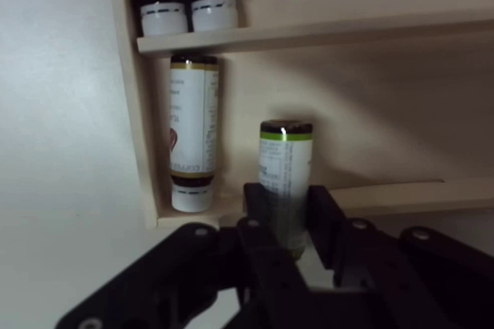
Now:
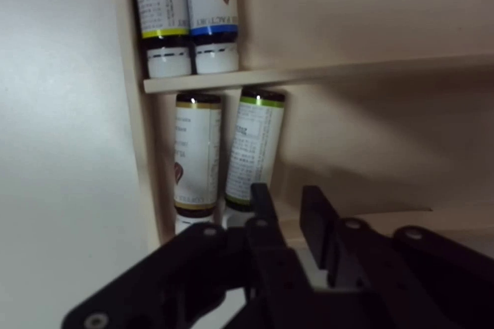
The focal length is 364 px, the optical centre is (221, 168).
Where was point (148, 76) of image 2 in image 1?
[141, 34]
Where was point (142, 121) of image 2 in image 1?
[135, 82]
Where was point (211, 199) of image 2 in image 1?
[208, 168]
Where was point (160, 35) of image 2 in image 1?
out of view
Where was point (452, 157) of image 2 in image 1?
[465, 123]
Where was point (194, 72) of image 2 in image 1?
[191, 30]
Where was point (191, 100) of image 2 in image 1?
[186, 61]
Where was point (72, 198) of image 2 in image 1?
[66, 168]
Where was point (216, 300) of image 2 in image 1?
on the gripper
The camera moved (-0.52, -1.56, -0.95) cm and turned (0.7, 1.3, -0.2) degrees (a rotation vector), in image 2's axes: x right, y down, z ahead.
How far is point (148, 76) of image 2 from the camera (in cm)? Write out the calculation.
Match in image 1: (141, 34)
Lens distortion: small
Without the rotation = (141, 34) rotated by (-0.7, -1.3, 0.2) degrees = (133, 38)
Shift in y = 38 - 76 = -38 px
Pixels from centre = 38 - 168 = -130 px
Depth = (focal length × move down - pixels from centre × move ahead) / shift = (364 × (-1.56) - (-130) × (-0.95)) / (-38) = (-567.84 - 123.5) / (-38) = -691.34 / (-38) = 18.2 cm
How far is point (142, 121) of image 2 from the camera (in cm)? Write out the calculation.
Match in image 1: (135, 82)
Lens distortion: small
Without the rotation = (135, 82) rotated by (-0.7, -1.3, 0.2) degrees = (127, 86)
Shift in y = 86 - 121 = -35 px
Pixels from centre = 86 - 168 = -82 px
Depth = (focal length × move down - pixels from centre × move ahead) / shift = (364 × (-1.56) - (-82) × (-0.95)) / (-35) = (-567.84 - 77.9) / (-35) = -645.74 / (-35) = 18.4 cm
